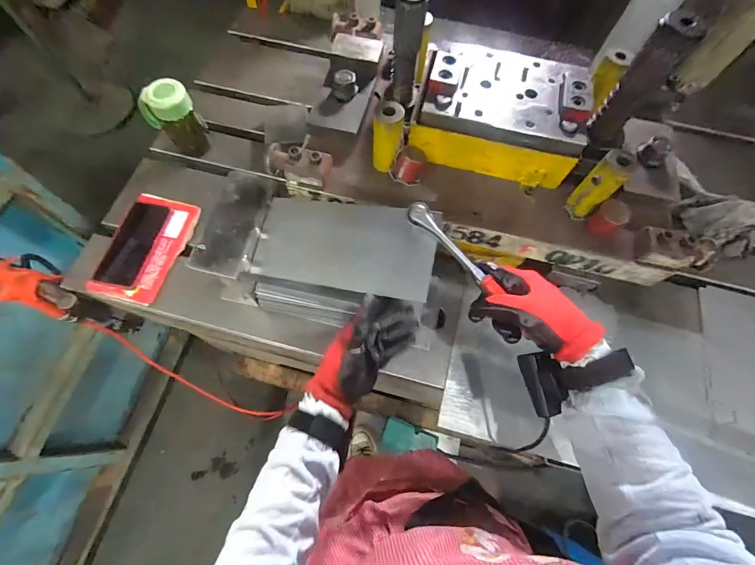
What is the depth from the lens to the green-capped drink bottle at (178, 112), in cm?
63.6
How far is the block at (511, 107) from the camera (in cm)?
51.4
